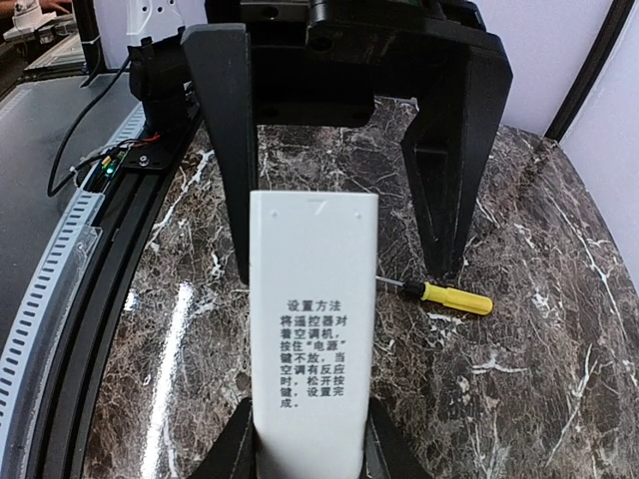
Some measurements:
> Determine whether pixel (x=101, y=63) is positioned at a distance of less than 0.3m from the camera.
no
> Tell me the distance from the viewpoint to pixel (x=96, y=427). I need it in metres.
The depth is 0.222m.
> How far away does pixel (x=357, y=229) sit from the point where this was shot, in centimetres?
It's about 7.5cm away.
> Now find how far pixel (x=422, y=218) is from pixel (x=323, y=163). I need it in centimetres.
Somewhere around 33.3cm.
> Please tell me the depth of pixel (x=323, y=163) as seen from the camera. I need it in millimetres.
It's 441mm away.
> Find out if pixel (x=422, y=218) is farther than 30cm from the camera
no
